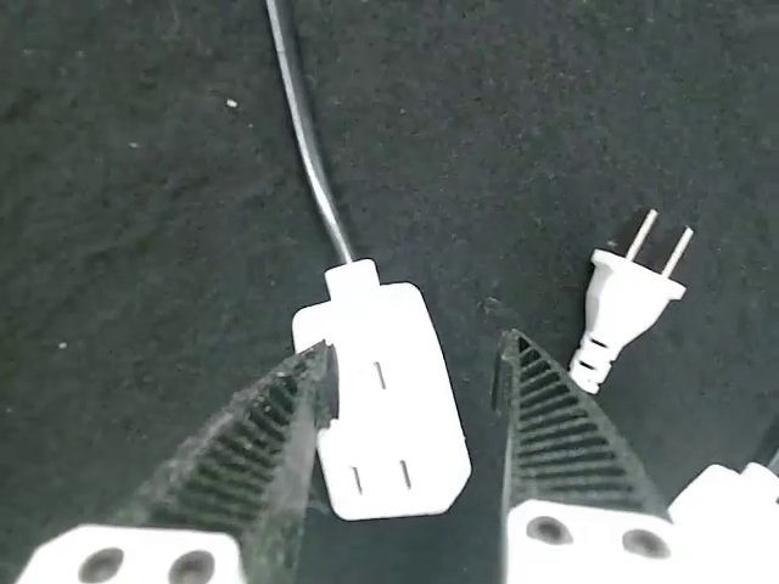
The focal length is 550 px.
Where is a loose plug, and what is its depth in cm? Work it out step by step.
Pixel: (627, 298)
Edges: (594, 269), (653, 323)
Apparent size = √((653 - 594)² + (323 - 269)²) = 80 px
Actual size ≈ 2.2 cm
Distance = focal length · actual size / apparent size = 550 · 2.2 / 80 = 15.1 cm
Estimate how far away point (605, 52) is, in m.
0.150
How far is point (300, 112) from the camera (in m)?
0.130
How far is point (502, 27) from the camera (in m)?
0.141
